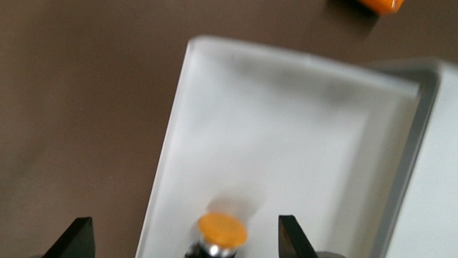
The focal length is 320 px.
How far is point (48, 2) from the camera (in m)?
0.430
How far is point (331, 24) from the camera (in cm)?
46.6
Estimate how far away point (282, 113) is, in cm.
26.1
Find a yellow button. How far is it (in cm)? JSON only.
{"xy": [221, 231], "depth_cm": 24.3}
